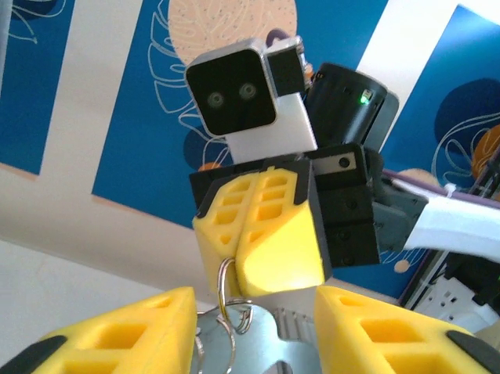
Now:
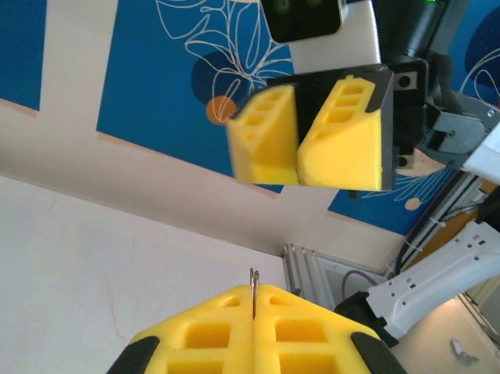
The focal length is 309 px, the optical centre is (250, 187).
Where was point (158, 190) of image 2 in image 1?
[148, 252]
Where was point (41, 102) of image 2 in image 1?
[41, 168]
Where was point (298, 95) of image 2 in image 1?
moved
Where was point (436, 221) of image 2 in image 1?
[427, 284]
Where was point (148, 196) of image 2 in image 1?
[138, 258]
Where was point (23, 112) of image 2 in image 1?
[23, 176]
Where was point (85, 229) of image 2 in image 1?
[70, 293]
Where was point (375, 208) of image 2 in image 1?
[364, 270]
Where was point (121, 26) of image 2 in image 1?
[121, 102]
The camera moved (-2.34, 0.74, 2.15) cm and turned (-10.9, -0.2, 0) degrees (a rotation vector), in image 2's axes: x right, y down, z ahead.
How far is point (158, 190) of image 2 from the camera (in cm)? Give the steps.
In image 1: (148, 252)
Lens distortion: small
Without the rotation = (148, 252) rotated by (10.9, 0.2, 0) degrees = (151, 192)
Parallax in x = 151 - 158 = -7 px, too small to triangulate
Depth by eye ≈ 70.1 cm
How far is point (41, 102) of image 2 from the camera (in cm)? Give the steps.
In image 1: (41, 168)
Lens distortion: small
Without the rotation = (41, 168) rotated by (10.9, 0.2, 0) degrees = (36, 108)
Parallax in y = 108 - 102 = 6 px, too small to triangulate
Depth by eye ≈ 60.1 cm
